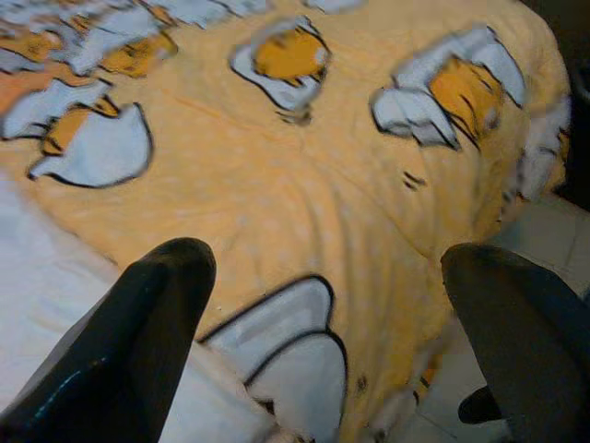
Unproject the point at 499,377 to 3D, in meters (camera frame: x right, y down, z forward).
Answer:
(0.043, 0.033, 0.080)

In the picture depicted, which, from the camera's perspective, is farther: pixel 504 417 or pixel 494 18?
pixel 494 18

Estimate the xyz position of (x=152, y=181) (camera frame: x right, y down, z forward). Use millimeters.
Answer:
(-139, -40, 355)

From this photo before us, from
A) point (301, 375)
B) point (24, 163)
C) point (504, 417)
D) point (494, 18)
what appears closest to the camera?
point (504, 417)

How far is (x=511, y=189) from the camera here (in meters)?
0.606

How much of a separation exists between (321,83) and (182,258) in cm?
42.5

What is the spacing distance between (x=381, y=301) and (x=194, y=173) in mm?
217

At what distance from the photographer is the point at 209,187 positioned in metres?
0.355

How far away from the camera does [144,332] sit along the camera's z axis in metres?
0.064

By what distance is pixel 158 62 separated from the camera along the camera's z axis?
51.5 cm

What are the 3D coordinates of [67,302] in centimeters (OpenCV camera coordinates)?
(-17.6, 6.0, 28.4)

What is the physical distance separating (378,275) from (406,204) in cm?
8.4

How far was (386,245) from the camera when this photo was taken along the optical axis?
0.359 meters

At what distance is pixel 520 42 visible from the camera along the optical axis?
0.592 meters

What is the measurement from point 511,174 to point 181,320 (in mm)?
623

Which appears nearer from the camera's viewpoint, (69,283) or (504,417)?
(504,417)

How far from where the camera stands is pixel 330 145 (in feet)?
1.285

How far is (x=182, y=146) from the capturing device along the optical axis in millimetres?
384

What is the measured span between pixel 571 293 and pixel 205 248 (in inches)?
3.18

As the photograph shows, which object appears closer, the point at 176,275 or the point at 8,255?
the point at 176,275

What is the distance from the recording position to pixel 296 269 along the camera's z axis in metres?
0.307

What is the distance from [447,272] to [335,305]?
21.8 centimetres

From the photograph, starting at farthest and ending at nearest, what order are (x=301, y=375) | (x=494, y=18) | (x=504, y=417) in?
(x=494, y=18)
(x=301, y=375)
(x=504, y=417)
